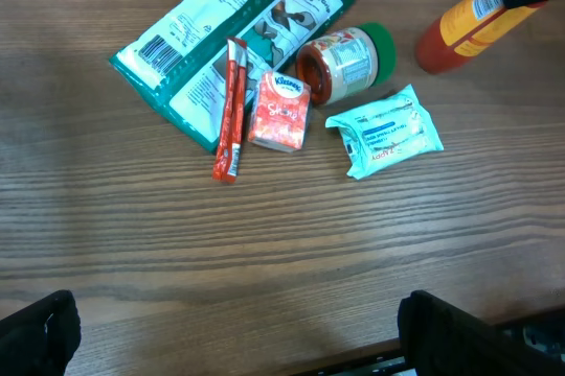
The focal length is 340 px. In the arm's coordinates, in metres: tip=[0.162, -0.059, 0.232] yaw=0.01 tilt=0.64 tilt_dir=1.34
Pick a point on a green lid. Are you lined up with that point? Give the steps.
Green lid: pixel (374, 29)
Where the gripper would land if lowered vertically: (198, 261)
Offset right in the picture: about 0.167 m
Offset up in the picture: about 0.233 m
Picture right, in the arm's axes = (cos(yaw), sin(yaw)) = (cos(0.01), sin(0.01)) = (1.000, 0.010)
Picture up, in the arm's axes = (-sin(yaw), cos(yaw)) = (-0.010, 1.000)
Move = offset right * picture right + offset up * picture up = 0.167 * (1.000, 0.010) + 0.233 * (-0.010, 1.000) = (0.165, 0.235) m
Goal = tip + move = (0.162, -0.059) + (0.165, 0.235) = (0.327, 0.176) m
Distance to move = sqrt(0.165^2 + 0.235^2) = 0.287 m
Lined up (within 0.02 m)? 0.287 >= 0.02, so no
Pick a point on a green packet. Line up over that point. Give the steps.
Green packet: pixel (172, 63)
Where the gripper would land if lowered vertically: (198, 261)
Offset right in the picture: about -0.033 m
Offset up in the picture: about 0.199 m
Picture right, in the arm's axes = (cos(yaw), sin(yaw)) = (cos(0.01), sin(0.01)) = (1.000, 0.010)
Picture up, in the arm's axes = (-sin(yaw), cos(yaw)) = (-0.010, 1.000)
Move = offset right * picture right + offset up * picture up = -0.033 * (1.000, 0.010) + 0.199 * (-0.010, 1.000) = (-0.035, 0.199) m
Goal = tip + move = (0.162, -0.059) + (-0.035, 0.199) = (0.127, 0.140) m
Distance to move = sqrt((-0.035)^2 + 0.199^2) = 0.202 m
Lined up to begin with (within 0.02 m)? 0.202 >= 0.02, so no
